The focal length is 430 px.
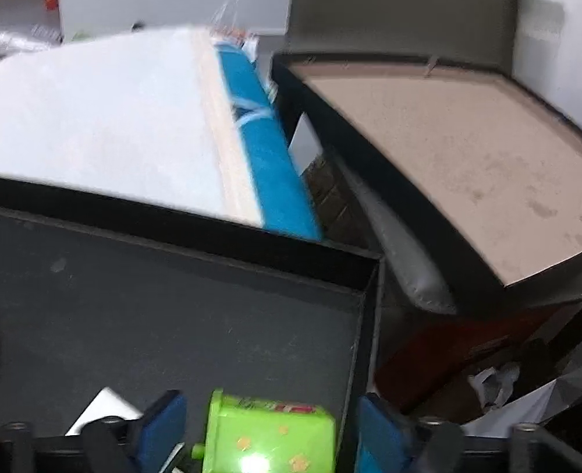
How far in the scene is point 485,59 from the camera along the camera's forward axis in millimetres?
660

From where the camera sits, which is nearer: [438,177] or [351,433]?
[351,433]

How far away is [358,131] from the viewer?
366 millimetres

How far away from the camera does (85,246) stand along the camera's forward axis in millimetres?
265

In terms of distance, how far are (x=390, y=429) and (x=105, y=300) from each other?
0.644 feet

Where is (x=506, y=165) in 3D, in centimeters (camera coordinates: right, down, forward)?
(24.6, -8.8, 45.2)

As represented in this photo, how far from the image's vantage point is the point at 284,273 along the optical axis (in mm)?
266

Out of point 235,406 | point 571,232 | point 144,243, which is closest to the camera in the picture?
point 235,406

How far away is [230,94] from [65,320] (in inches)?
10.50

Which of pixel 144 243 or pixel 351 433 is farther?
pixel 144 243

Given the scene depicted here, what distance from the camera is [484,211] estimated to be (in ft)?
1.23

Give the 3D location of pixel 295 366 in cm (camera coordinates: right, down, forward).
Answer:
(0.3, 7.0, 22.8)

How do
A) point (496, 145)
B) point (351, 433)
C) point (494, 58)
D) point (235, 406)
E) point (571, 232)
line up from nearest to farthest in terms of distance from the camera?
point (235, 406) → point (351, 433) → point (571, 232) → point (496, 145) → point (494, 58)

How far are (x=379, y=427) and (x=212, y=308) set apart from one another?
15.7cm

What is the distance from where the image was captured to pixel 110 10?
4.142 ft

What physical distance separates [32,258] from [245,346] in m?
0.16

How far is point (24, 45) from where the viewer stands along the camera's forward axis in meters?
1.32

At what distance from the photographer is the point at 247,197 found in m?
0.31

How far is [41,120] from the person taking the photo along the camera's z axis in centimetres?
35.7

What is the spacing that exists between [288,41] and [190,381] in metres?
0.51

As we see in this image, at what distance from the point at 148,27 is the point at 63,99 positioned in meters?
1.18

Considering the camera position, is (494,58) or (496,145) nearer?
(496,145)

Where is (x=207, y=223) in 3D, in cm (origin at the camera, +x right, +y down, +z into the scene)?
(-4.9, -0.8, 25.2)
